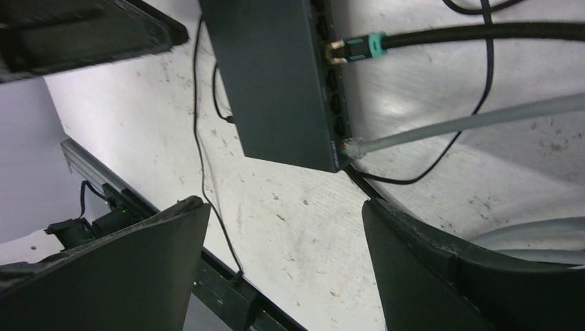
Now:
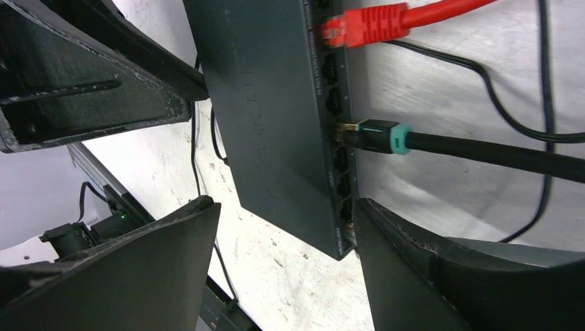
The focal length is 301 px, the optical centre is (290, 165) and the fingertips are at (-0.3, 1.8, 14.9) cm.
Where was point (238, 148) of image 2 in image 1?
[242, 94]
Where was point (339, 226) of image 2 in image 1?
[334, 140]
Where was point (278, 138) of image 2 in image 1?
[276, 72]
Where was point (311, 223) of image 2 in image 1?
[309, 146]
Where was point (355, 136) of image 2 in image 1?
[341, 50]
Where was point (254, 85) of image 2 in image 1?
[254, 28]
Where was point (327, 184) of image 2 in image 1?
[321, 100]
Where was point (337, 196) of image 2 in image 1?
[330, 112]
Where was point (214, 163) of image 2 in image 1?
[216, 130]
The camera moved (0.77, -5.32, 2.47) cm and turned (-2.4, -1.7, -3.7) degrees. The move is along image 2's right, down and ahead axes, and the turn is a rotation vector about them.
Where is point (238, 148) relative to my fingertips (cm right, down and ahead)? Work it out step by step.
In image 1: (242, 94)
Lens distortion: small
Without the rotation = (242, 94) rotated by (2.4, 1.7, 3.7) degrees = (256, 78)
Shift in y = 78 - 148 = -70 px
Pixels from centre = 78 - 165 = -87 px
Depth = (focal length * move down - pixels from centre * move ahead) / shift = (301 * (-5.32) - (-87) * 2.47) / (-70) = (-1601.32 - (-214.89)) / (-70) = -1386.43 / (-70) = 19.8 cm
Right of the camera = (x - centre x) * depth / focal length = (238 - 290) * 19.8 / 301 = -3.4 cm
Down from the camera = (y - centre y) * depth / focal length = (148 - 165) * 19.8 / 301 = -1.1 cm
From the fingertips = (right, down, depth) - fingertips = (-3.4, -1.1, 19.8) - (-0.3, 1.8, 14.9) = (-3.1, -2.9, 4.9) cm
Between the fingers? no
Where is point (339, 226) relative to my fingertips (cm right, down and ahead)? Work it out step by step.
In image 1: (334, 140)
Lens distortion: small
Without the rotation = (334, 140) rotated by (2.4, 1.7, 3.7) degrees = (345, 130)
Shift in y = 130 - 226 = -96 px
Pixels from centre = 130 - 165 = -35 px
Depth = (focal length * move down - pixels from centre * move ahead) / shift = (301 * (-5.32) - (-35) * 2.47) / (-96) = (-1601.32 - (-86.45)) / (-96) = -1514.87 / (-96) = 15.8 cm
Right of the camera = (x - centre x) * depth / focal length = (339 - 290) * 15.8 / 301 = 2.6 cm
Down from the camera = (y - centre y) * depth / focal length = (226 - 165) * 15.8 / 301 = 3.2 cm
From the fingertips = (right, down, depth) - fingertips = (2.6, 3.2, 15.8) - (-0.3, 1.8, 14.9) = (2.9, 1.4, 0.9) cm
Between the fingers? maybe
